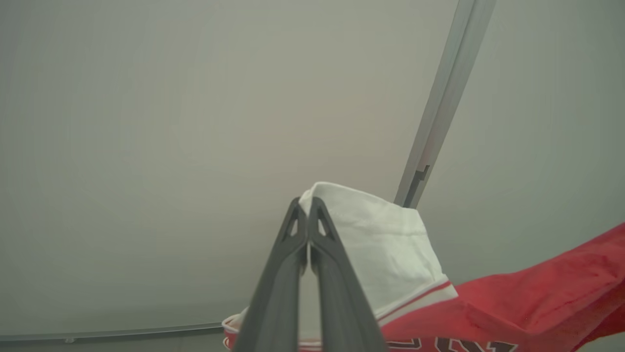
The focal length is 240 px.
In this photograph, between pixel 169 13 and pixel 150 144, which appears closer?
pixel 169 13

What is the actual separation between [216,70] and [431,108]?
0.281 m

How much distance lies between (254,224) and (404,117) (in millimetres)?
281

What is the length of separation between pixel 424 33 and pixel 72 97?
0.417 m

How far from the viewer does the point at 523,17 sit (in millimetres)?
287

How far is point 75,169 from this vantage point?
31.1 cm

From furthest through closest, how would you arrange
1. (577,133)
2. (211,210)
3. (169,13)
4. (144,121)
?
(577,133) > (211,210) > (144,121) > (169,13)

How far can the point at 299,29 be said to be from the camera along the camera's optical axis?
25.0cm

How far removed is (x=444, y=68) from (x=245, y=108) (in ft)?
0.832

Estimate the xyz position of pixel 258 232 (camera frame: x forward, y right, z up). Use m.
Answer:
(0.414, -0.093, -0.080)

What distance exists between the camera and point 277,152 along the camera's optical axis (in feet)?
1.040

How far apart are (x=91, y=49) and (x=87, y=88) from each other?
45mm

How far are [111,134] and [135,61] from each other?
0.098 meters

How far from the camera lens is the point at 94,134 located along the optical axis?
11.48 inches

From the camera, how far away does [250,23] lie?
0.253 meters

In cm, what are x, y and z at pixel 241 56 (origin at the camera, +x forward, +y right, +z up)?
(26.9, -7.9, 14.8)

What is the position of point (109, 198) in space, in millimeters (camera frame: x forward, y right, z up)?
(338, -293, -16)

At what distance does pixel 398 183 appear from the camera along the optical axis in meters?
0.377

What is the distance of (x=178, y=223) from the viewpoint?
376mm

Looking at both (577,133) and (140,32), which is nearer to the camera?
(140,32)

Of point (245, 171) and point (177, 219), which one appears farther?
point (177, 219)

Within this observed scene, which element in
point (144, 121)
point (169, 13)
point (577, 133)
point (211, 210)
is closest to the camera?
point (169, 13)

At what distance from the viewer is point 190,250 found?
16.14 inches
